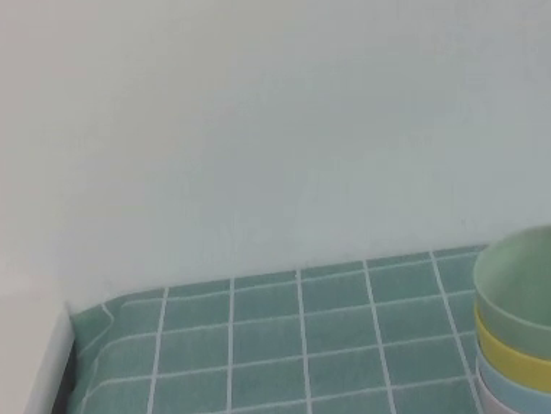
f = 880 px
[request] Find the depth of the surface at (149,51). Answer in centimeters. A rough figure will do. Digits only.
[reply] 60
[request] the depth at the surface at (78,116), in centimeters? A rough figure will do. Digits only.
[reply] 62
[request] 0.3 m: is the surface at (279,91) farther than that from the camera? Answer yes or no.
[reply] Yes
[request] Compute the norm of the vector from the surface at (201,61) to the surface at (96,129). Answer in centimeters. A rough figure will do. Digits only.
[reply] 9
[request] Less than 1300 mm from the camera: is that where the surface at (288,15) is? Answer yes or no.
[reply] Yes
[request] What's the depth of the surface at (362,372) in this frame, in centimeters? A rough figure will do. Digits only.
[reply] 56
